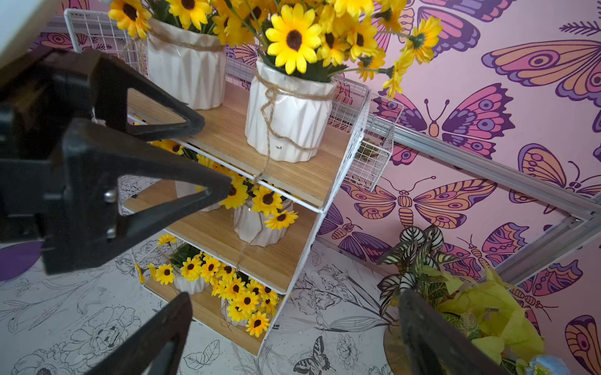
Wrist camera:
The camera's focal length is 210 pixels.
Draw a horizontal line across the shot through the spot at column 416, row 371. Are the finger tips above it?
Yes.
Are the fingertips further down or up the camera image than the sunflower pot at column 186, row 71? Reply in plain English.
The fingertips are further down in the camera image.
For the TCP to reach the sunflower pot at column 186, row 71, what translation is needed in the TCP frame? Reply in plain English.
Along the gripper's own axes, the sunflower pot at column 186, row 71 is offset from the fingertips by 4.9 inches to the left, 3.5 inches up and 7.9 inches forward.
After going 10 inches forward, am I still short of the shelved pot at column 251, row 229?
no
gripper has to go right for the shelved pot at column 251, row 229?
no
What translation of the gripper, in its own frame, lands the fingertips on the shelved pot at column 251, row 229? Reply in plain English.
In the gripper's own frame, the offset from the fingertips to the shelved pot at column 251, row 229 is 2.6 inches to the left, 4.2 inches down and 7.3 inches forward.
